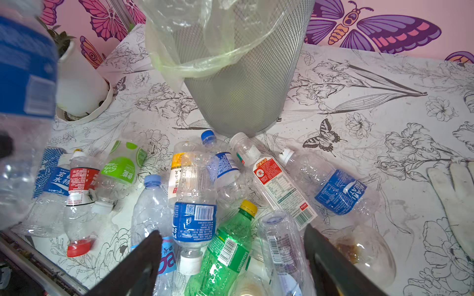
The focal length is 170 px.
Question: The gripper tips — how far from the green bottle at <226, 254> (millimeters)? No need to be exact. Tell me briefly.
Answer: Estimated at 181 mm.

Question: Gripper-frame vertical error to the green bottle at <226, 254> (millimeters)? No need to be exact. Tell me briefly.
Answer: Shift 156 mm down.

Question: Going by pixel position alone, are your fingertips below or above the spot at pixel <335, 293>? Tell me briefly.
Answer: In the image, the fingertips are above the spot at pixel <335, 293>.

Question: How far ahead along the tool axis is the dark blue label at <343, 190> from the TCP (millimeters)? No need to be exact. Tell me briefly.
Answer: Estimated 145 mm.

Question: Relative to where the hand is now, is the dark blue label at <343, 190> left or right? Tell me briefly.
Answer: Looks like right.

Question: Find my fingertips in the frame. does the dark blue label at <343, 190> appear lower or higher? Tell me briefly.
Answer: The dark blue label at <343, 190> is higher in the frame.

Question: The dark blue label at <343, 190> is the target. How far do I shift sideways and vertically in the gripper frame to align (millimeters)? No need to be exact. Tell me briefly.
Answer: Shift 173 mm to the right and 90 mm down.

